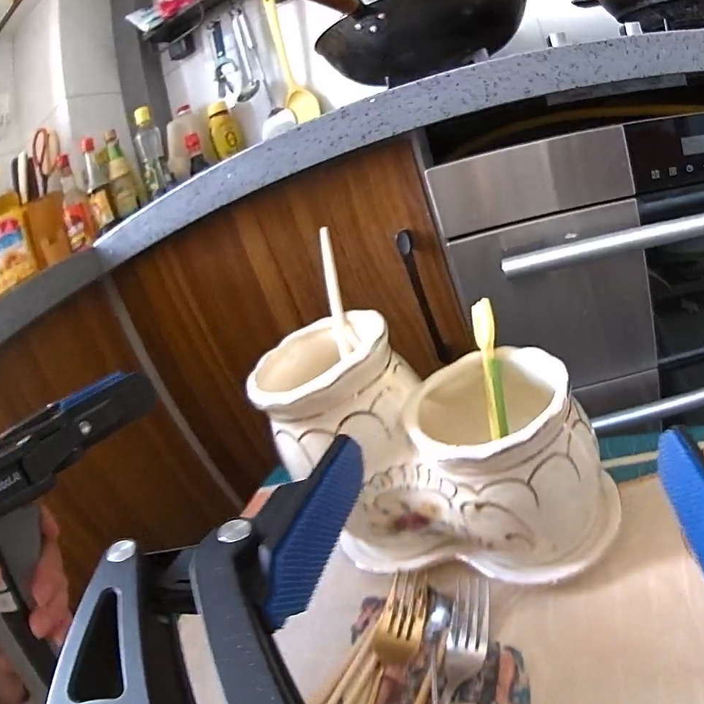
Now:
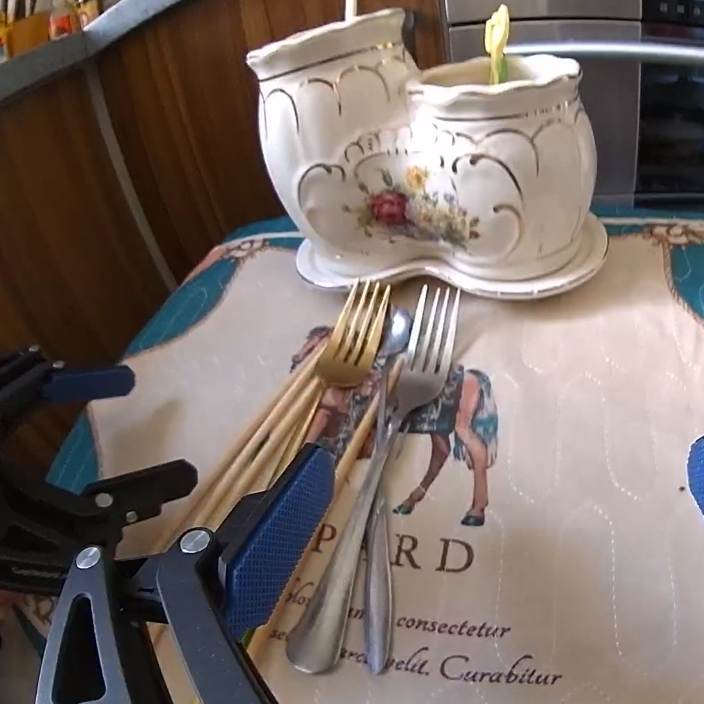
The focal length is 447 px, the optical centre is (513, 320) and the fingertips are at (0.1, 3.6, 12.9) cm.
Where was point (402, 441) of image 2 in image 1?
out of view
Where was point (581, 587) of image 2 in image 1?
out of view
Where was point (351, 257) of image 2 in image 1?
[388, 547]
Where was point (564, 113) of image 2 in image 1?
[556, 445]
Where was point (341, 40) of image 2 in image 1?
[331, 395]
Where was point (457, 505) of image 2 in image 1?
out of view
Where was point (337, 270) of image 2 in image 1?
[378, 556]
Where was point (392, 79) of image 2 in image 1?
[389, 414]
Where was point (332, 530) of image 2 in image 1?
out of view
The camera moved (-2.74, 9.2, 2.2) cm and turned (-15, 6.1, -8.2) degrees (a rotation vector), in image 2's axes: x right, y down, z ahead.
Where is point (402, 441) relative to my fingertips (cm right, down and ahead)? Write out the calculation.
Same point in image 1: out of view, so can't triangulate
Depth by eye ≈ 17.7 cm
Right of the camera ≈ -4.6 cm
Down from the camera ≈ 5.0 cm
Offset = (right, down, depth) - fingertips = (-4.6, 5.0, 17.7) - (0.1, 3.6, 12.9) = (-4.7, 1.4, 4.8) cm
Between the fingers? no
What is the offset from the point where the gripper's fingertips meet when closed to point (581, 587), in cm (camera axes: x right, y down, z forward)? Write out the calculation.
Same point in image 1: out of view, so can't triangulate
Depth by eye ≈ 12.5 cm
Right of the camera ≈ 2.2 cm
Down from the camera ≈ 8.7 cm
Offset = (right, down, depth) - fingertips = (2.2, 8.7, 12.5) - (0.1, 3.6, 12.9) = (2.1, 5.1, -0.4) cm
Between the fingers? no
